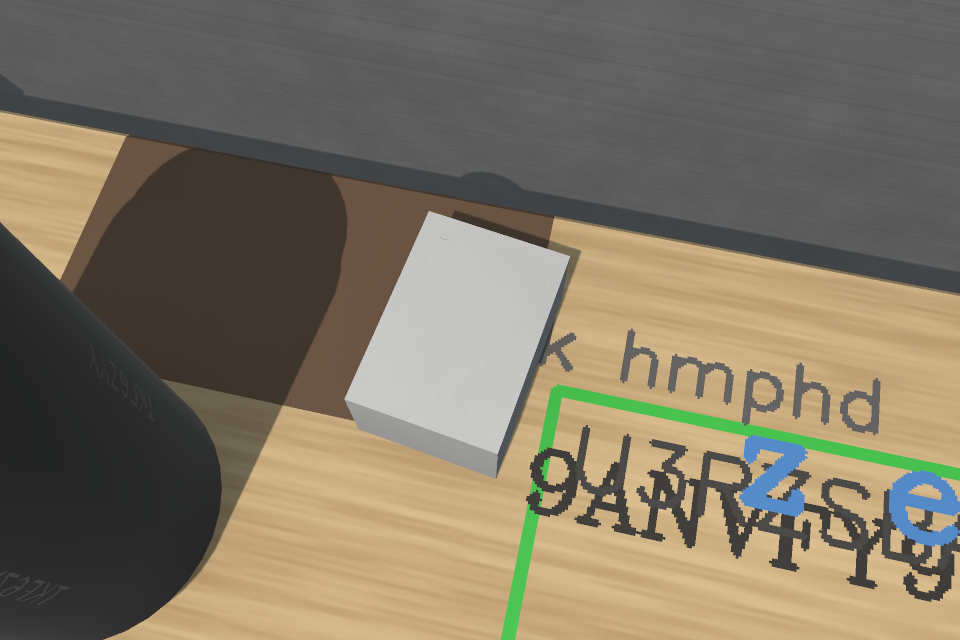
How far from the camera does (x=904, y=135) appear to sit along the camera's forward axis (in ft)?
1.86

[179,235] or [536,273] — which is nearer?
[536,273]

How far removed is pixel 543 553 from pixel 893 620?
0.292 ft

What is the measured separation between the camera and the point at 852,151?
59.2 centimetres

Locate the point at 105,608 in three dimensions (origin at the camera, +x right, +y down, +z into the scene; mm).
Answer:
(-82, 63, 189)

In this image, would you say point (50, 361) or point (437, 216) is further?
point (437, 216)

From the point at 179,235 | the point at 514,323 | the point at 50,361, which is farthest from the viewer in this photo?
the point at 179,235

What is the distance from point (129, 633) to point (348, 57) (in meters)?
0.48

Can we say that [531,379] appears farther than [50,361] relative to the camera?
Yes

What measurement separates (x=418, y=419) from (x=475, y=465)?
0.98 inches

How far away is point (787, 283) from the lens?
0.26 m

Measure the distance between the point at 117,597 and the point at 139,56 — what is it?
58.5cm

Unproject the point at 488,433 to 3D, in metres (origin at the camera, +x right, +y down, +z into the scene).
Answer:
(0.002, 0.028, 0.210)

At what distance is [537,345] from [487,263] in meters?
0.03

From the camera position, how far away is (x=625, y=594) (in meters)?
0.22

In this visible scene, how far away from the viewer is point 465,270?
22.8 cm

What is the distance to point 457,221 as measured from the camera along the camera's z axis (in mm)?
234

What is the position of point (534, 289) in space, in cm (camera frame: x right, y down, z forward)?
(1.4, -0.8, 22.5)

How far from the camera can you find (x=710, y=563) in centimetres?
22.4

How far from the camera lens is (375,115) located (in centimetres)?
67.8

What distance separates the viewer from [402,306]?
8.81 inches

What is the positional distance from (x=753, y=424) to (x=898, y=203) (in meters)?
0.47

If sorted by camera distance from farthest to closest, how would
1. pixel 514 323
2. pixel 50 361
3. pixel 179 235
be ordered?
1. pixel 179 235
2. pixel 514 323
3. pixel 50 361
